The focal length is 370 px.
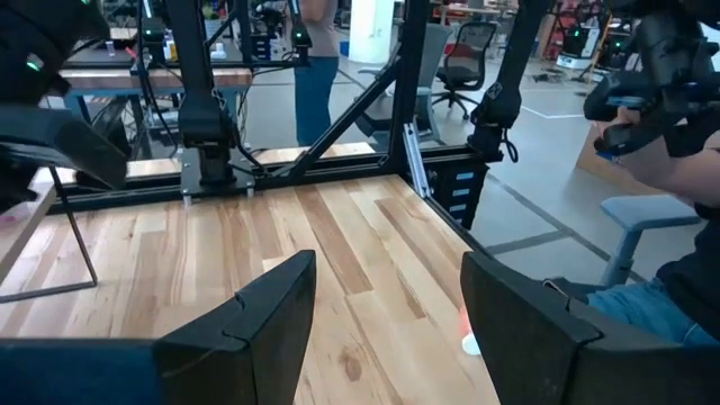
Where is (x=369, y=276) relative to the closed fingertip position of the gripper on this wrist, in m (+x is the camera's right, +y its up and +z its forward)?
(0.000, -0.081, 0.406)

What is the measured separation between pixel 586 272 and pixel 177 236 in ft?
6.958

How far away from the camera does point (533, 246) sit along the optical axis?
2173 mm

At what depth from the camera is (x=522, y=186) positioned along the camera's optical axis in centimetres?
285.2

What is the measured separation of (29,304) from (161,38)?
146.5 cm

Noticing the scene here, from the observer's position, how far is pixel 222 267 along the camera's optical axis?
20.04 inches

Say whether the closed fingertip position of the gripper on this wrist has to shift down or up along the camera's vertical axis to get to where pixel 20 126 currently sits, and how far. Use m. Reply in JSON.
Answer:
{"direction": "up", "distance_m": 0.059}

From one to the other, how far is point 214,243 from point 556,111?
5157 mm

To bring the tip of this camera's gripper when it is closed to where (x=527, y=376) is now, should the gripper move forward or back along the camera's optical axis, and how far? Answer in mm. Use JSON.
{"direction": "back", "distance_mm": 35}

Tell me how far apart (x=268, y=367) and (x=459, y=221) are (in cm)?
90.2

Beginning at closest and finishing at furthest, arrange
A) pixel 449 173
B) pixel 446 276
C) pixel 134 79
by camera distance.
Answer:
1. pixel 446 276
2. pixel 449 173
3. pixel 134 79

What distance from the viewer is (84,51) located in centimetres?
166.8

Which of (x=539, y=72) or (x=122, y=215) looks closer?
(x=122, y=215)

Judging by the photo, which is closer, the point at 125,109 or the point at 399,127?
the point at 399,127

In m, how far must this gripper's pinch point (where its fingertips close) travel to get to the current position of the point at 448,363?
0.342

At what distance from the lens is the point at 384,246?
0.575 meters

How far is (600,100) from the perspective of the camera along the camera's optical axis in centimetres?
34.3

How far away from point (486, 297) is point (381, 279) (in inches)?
16.86

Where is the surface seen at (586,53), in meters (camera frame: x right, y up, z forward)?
(3.445, 2.335, 5.542)

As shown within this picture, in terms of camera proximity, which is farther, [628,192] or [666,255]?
[628,192]

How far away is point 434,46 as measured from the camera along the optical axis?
2231 mm

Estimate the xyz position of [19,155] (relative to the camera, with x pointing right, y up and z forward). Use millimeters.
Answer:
(-193, 28, 203)

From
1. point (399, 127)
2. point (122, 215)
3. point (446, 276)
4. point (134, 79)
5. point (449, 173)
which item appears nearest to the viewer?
point (446, 276)

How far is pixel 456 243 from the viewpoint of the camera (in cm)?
59.4

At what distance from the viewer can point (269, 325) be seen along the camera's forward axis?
0.212 ft

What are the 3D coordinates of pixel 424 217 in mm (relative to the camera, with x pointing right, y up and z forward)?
(112, -22, 657)

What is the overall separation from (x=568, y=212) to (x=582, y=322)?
285.9 cm
